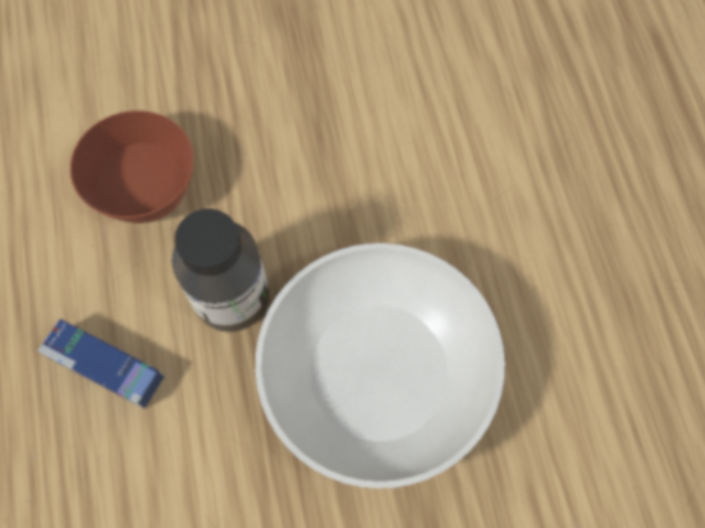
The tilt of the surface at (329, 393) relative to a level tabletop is 0 degrees.
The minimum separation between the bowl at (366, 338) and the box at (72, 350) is 0.056 m.
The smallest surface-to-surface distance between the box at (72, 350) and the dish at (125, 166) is 0.061 m.
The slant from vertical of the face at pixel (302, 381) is 57 degrees.
